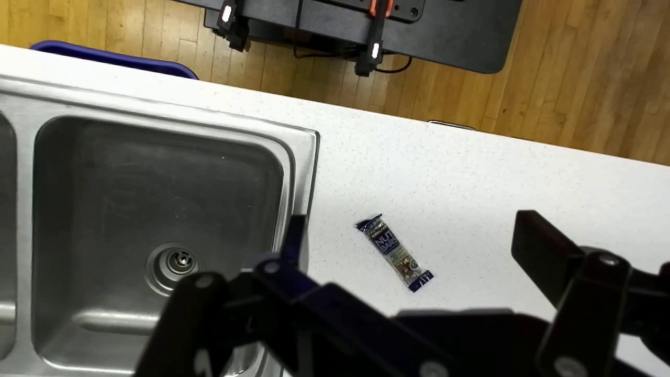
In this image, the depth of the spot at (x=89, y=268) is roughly 719mm.
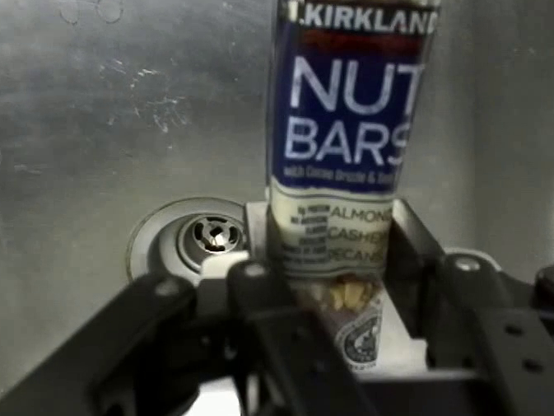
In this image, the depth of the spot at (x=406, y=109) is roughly 134mm.
